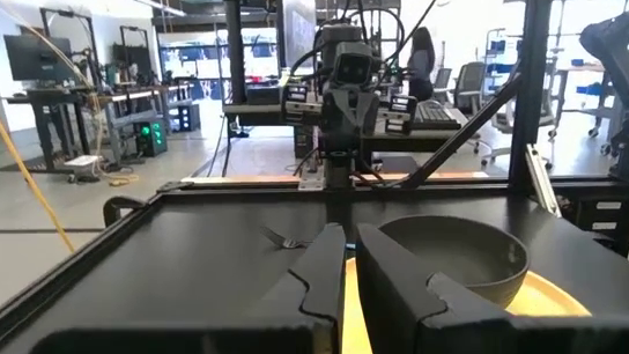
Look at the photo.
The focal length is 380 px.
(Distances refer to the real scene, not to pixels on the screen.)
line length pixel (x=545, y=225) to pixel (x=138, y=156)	444 cm
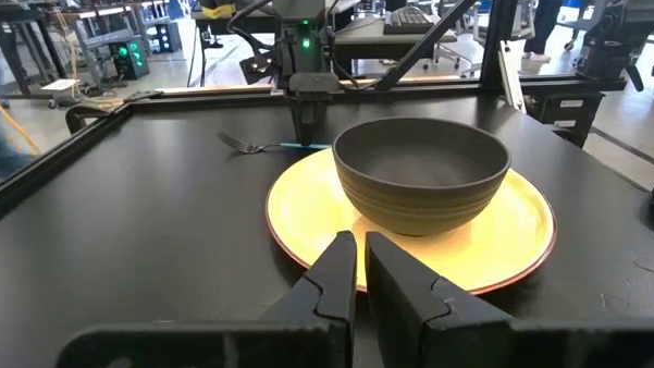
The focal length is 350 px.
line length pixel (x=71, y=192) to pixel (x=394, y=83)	56 cm
